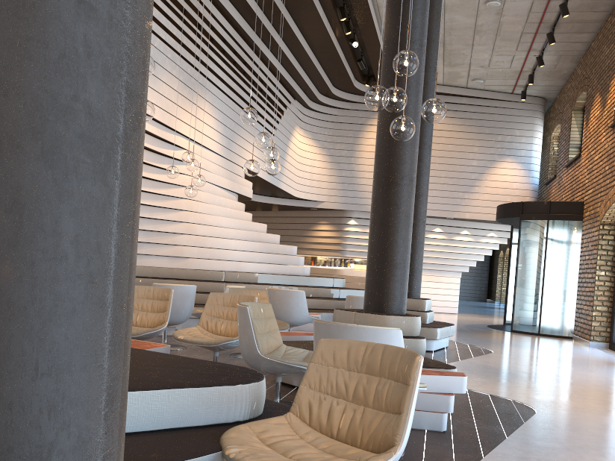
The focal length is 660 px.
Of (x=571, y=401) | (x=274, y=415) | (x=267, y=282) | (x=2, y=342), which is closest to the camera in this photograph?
(x=2, y=342)

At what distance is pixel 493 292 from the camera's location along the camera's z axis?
33.1m

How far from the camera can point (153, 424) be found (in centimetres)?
246

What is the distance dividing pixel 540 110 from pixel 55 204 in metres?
19.3

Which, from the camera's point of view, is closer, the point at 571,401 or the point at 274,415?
the point at 274,415

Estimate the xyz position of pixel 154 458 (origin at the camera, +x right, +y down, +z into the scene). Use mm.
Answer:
(-516, 770, 2162)

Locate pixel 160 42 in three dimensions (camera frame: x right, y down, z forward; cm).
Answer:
(-195, -247, 888)

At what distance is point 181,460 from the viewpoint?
2.19 m

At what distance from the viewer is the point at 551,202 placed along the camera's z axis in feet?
44.8

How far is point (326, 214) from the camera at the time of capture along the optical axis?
18.6 metres

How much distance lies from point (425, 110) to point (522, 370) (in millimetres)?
4663

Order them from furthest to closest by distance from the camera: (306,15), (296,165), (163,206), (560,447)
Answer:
1. (296,165)
2. (306,15)
3. (163,206)
4. (560,447)

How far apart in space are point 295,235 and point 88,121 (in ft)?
62.6

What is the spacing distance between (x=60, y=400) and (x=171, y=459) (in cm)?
184

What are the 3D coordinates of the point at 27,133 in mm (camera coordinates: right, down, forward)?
(-195, -67, 461)

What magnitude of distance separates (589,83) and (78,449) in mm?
15044

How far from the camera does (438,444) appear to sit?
4077 mm

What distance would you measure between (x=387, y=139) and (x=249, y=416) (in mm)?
3486

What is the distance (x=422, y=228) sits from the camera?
10.0 meters

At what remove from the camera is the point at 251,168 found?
257 inches

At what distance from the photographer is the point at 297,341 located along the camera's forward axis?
20.3ft

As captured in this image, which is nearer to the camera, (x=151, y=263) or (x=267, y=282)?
(x=151, y=263)

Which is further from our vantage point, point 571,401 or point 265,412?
point 571,401
